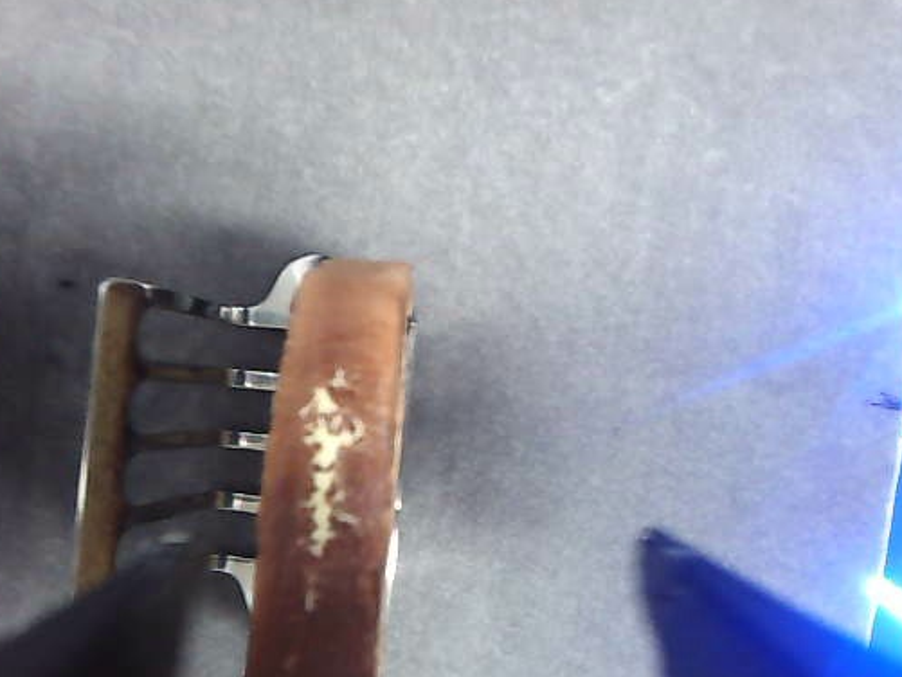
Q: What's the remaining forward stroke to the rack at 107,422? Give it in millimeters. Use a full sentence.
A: The forward offset of the rack at 107,422 from the gripper's fingertips along the gripper's pointing direction is 98 millimeters.
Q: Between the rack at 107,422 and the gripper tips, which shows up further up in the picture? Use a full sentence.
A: In the picture, the rack at 107,422 appears further up.
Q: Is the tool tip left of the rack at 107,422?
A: Nope
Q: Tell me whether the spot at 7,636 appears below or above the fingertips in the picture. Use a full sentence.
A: In the picture, the spot at 7,636 is below the fingertips.
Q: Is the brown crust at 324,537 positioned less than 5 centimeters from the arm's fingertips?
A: Yep
